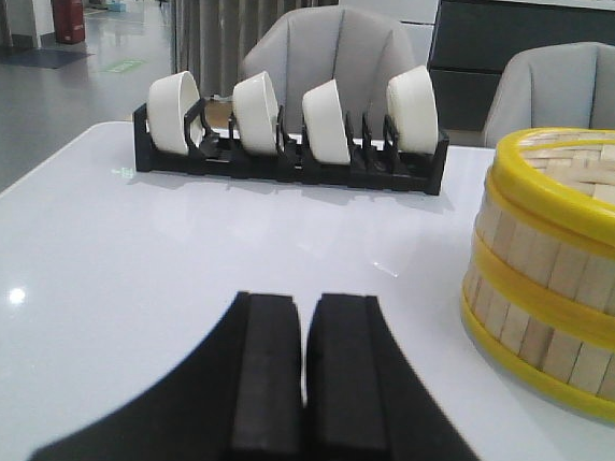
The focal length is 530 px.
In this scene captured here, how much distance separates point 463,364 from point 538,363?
0.170 ft

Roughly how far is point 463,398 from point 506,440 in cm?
3.8

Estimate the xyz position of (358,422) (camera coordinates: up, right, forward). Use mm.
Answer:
(-28, 7, 78)

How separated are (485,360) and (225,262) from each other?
24.6cm

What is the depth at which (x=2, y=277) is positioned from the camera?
45.7 cm

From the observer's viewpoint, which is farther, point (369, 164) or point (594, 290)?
point (369, 164)

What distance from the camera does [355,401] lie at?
0.082m

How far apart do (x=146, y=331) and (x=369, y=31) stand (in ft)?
3.976

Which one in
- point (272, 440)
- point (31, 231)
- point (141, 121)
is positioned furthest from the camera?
point (141, 121)

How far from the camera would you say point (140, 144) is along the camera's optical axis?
681mm

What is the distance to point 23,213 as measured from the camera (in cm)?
56.6

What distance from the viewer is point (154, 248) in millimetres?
521

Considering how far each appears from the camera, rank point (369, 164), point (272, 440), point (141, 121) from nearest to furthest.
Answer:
point (272, 440)
point (141, 121)
point (369, 164)

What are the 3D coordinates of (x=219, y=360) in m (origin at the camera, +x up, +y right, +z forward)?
(-0.022, -0.015, 0.090)

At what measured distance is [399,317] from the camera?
1.481ft

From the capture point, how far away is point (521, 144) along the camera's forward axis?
409 millimetres

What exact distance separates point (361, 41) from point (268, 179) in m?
0.870

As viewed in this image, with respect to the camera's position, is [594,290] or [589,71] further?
[589,71]

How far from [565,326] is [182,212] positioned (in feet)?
1.332

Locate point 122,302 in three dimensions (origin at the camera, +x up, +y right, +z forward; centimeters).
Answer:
(-5.9, -15.3, 43.9)

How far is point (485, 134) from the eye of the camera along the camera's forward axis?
0.960 metres

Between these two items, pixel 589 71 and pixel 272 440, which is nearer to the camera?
pixel 272 440

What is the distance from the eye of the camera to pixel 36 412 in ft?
1.090
